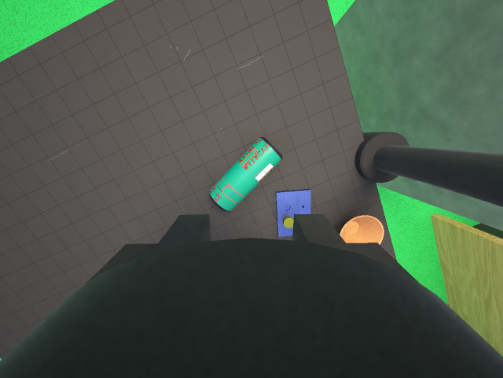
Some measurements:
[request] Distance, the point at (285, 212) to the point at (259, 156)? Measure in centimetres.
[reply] approximately 13.1cm
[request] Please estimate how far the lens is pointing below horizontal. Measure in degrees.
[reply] approximately 75°
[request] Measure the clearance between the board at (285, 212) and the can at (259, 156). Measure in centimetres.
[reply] approximately 4.3cm
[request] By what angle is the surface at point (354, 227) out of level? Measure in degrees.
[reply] approximately 1°
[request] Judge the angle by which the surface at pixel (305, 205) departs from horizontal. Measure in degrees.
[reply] approximately 1°
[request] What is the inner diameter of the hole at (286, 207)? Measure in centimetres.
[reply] approximately 1.5cm
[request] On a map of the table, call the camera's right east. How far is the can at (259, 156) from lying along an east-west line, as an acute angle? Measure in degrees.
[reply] approximately 46°
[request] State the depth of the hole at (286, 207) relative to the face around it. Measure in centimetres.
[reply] approximately 0.4cm
